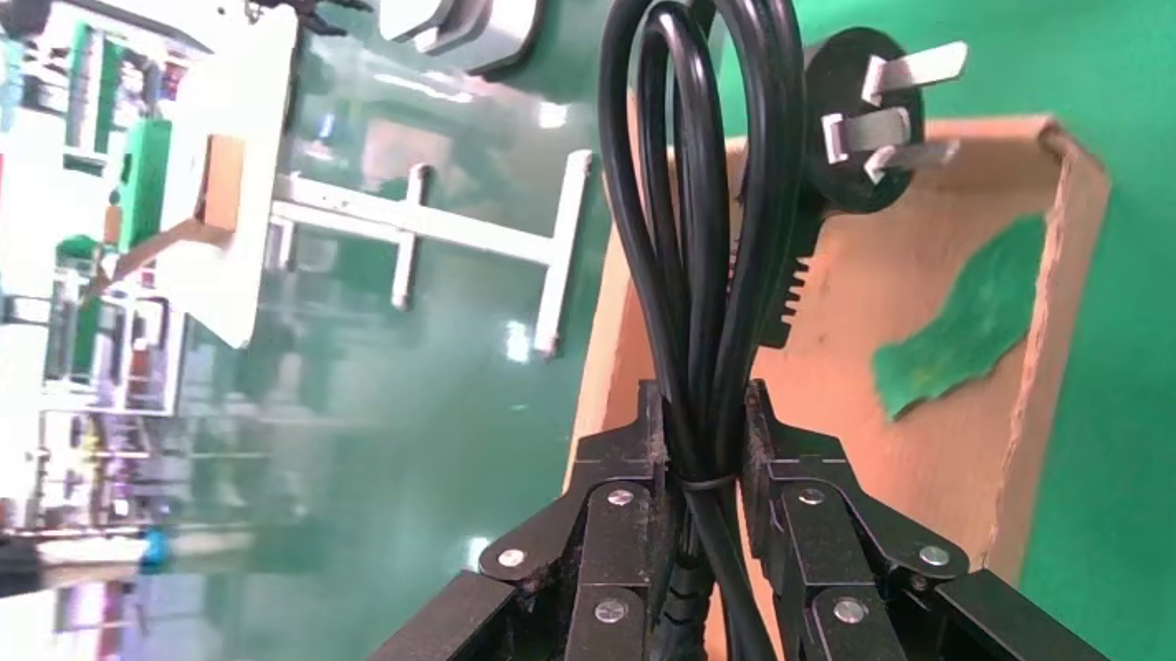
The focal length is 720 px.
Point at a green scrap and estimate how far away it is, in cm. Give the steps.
Location: (958, 318)
Endpoints: (947, 298), (1003, 354)
Size in pixels = sqrt((1003 - 947)**2 + (354 - 298)**2) = 79 px
Physical size ~ 2.7 cm
Depth = focal length * physical size / size in pixels = 720 * 2.7 / 79 = 24.6 cm
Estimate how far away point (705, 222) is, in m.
0.133
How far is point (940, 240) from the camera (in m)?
0.256
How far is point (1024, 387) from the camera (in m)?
0.212
